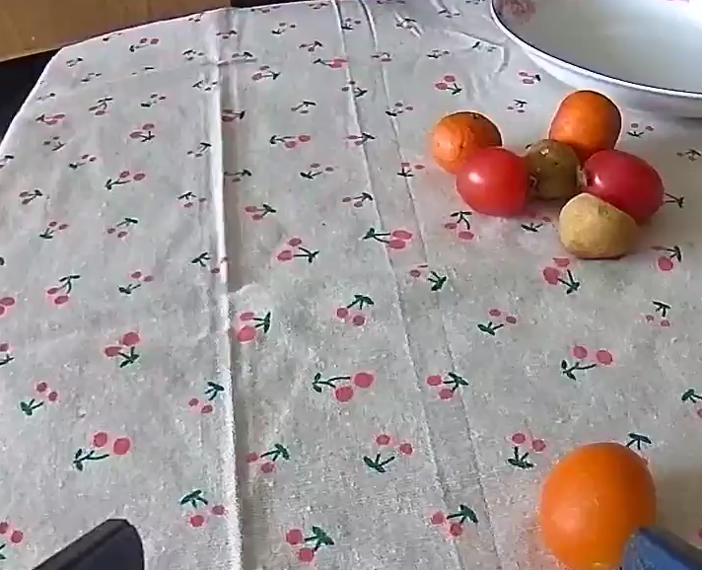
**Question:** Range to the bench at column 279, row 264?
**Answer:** 280 mm.

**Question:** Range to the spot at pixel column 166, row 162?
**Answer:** 340 mm.

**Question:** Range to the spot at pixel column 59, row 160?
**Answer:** 352 mm.

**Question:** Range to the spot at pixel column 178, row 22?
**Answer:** 452 mm.

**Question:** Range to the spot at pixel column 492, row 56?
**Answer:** 397 mm.

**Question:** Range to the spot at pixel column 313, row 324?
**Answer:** 253 mm.

